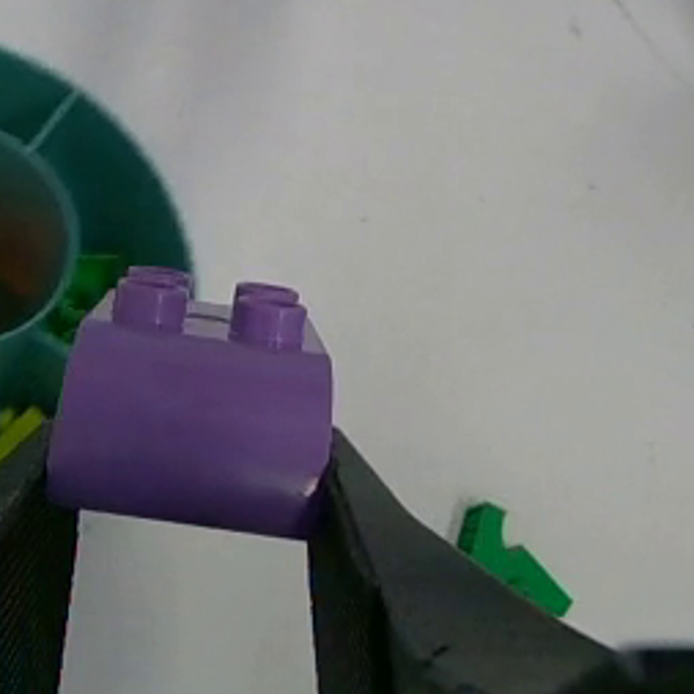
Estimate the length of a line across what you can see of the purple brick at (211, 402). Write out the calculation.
Real span ≈ 3.2 cm
Endpoints: (64, 381), (330, 419)
Span in pixels = √((330 − 64)² + (419 − 381)²) = 269 px
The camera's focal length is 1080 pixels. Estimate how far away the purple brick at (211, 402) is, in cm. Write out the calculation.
Distance = focal length × real span / span in pixels = 1080 × 3.2 / 269 = 12.8 cm
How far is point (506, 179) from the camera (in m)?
0.513
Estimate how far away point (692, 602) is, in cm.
46.9
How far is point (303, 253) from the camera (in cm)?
45.0
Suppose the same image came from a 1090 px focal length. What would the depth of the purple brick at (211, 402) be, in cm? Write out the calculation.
Distance = focal length × real span / span in pixels = 1090 × 3.2 / 269 = 13.0 cm
